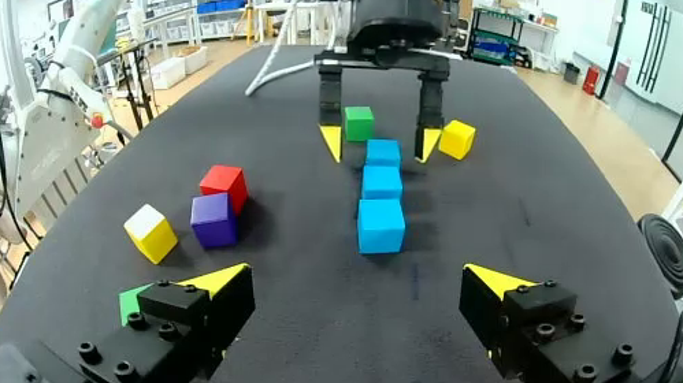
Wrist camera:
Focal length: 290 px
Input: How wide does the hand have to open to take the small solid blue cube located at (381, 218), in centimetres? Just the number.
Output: 3.2
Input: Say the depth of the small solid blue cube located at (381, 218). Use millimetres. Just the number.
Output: 202
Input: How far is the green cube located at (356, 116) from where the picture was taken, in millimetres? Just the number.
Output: 322
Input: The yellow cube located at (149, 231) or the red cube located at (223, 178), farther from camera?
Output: red cube
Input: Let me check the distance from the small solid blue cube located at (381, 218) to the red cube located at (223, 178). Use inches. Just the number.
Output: 5.2
